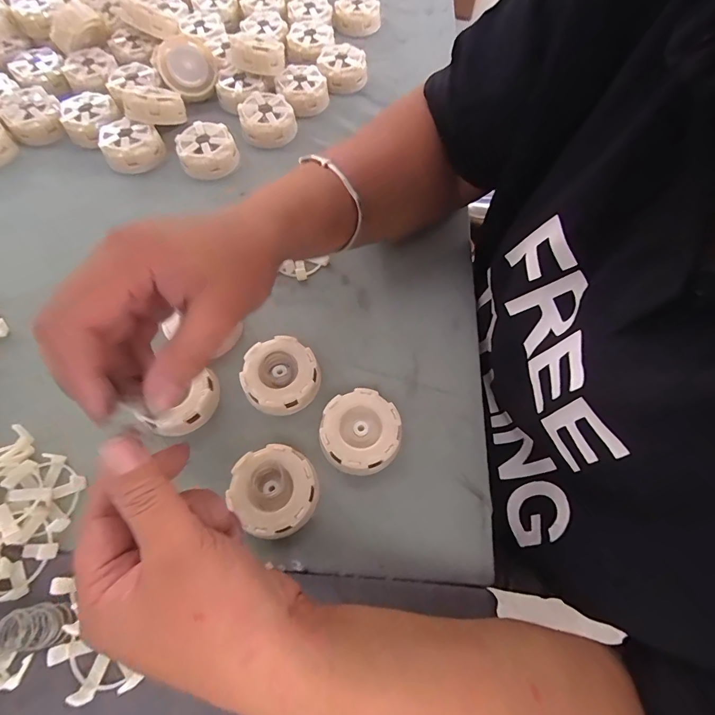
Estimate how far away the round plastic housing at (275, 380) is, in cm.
32.0
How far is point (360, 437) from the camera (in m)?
0.290
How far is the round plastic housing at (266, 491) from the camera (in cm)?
28.3
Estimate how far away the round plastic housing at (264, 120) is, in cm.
45.0
